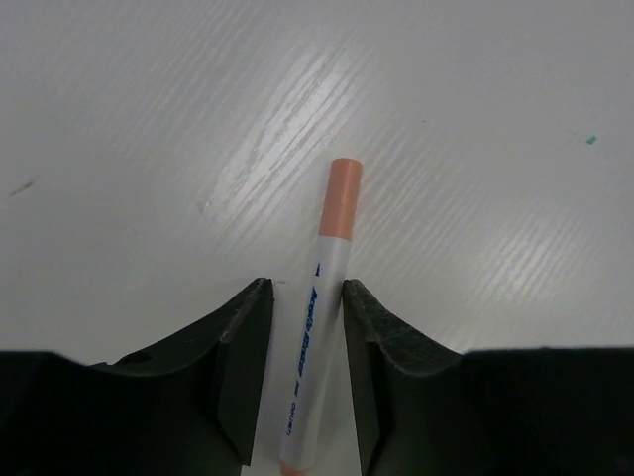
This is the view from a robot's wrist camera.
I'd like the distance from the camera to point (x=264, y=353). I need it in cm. Around 13.0 cm.
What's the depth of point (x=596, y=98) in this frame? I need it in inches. Close to 6.1 in.
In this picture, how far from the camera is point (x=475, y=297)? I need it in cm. Maybe 15.0 cm.
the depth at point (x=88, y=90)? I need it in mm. That's 148 mm.
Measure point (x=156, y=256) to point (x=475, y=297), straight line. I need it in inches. Roughly 4.9 in in a straight line.
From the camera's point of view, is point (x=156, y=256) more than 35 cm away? No.
